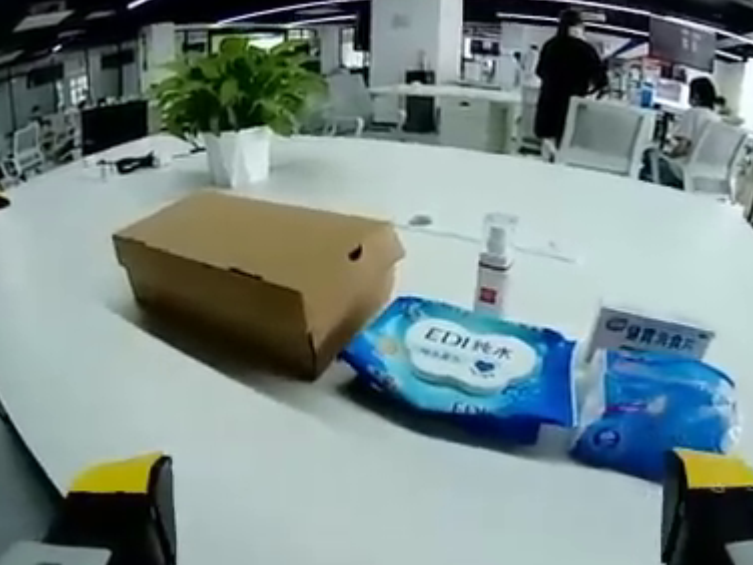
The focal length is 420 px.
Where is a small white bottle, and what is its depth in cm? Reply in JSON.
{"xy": [497, 253], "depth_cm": 37.0}
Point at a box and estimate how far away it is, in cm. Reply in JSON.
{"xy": [279, 281], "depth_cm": 32.4}
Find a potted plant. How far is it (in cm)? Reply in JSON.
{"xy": [229, 97], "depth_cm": 68.2}
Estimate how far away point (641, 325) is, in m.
0.34
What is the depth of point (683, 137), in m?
2.19
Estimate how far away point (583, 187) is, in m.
0.94
